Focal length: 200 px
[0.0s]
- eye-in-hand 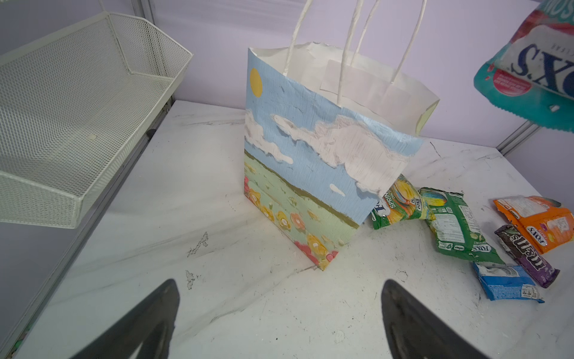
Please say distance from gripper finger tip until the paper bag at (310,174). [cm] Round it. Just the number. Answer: 17
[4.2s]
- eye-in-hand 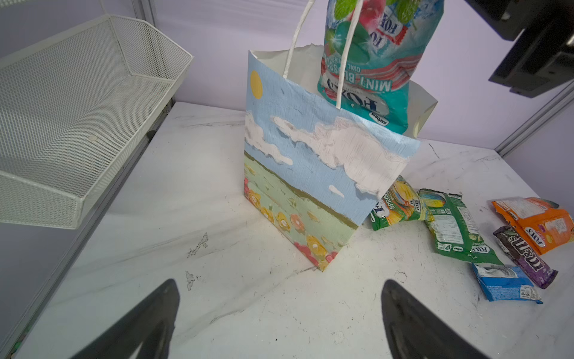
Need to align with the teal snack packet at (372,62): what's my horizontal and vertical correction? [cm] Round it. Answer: right by 9, then up by 9
